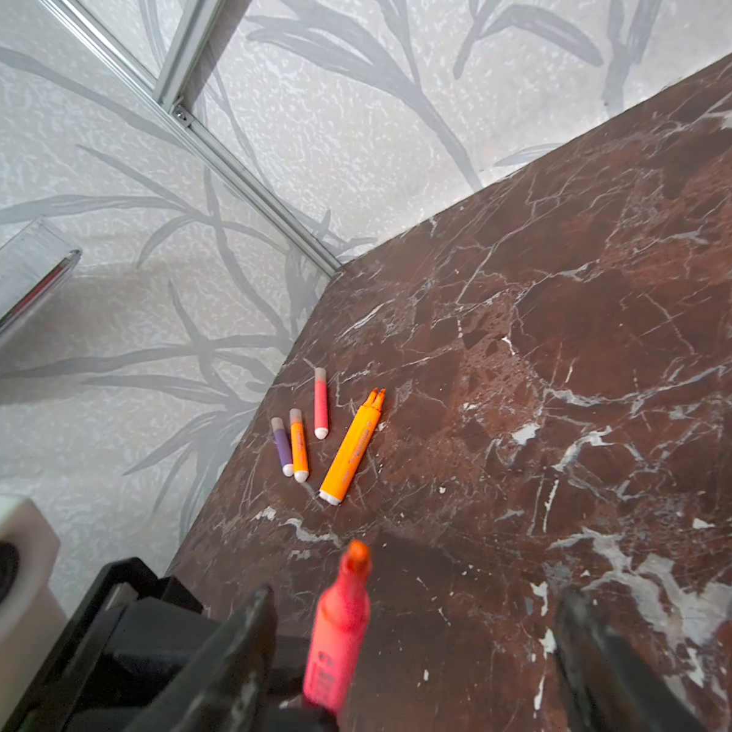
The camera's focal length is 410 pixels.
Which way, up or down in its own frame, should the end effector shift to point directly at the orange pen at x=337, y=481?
Down.
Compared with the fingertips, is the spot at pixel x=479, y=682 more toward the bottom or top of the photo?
Bottom.
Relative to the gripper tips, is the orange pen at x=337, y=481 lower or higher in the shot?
Higher.
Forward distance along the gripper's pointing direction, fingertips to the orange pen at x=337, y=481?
25.6 centimeters.
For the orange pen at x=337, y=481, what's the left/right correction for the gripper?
Left: 6.8 centimeters.
